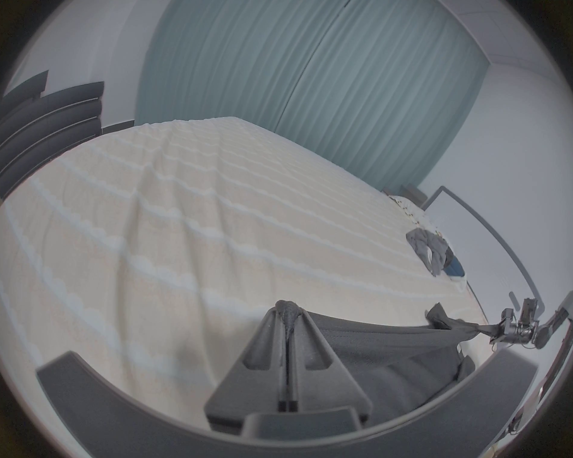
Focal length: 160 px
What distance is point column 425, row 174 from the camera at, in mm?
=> 1414 millimetres
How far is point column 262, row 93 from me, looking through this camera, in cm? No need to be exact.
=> 104 centimetres
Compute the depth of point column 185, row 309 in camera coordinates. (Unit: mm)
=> 115 millimetres
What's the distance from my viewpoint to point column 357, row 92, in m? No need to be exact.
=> 0.98 metres
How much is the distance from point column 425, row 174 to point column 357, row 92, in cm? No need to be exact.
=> 124 centimetres
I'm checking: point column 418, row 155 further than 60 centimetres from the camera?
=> Yes
